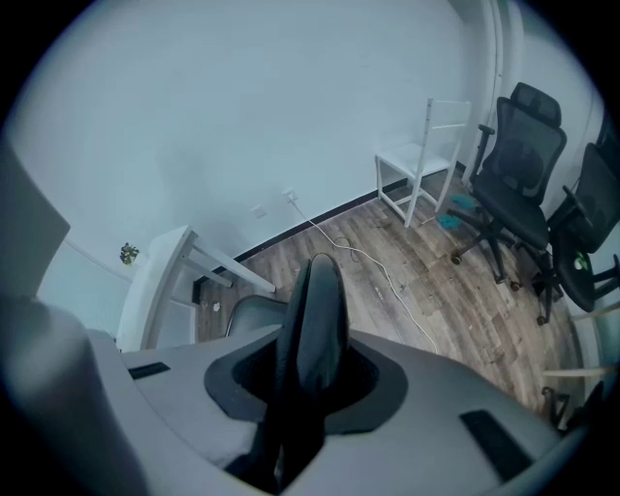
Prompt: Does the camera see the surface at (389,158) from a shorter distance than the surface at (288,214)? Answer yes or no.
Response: Yes.

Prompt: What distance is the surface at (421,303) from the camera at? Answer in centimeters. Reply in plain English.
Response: Somewhere near 72.5 cm.

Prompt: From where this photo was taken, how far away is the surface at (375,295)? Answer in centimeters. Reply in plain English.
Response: 84.5 cm or so.

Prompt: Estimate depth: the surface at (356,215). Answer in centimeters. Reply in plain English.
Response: Estimated at 119.0 cm.

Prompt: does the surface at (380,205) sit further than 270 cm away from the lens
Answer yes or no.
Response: No.

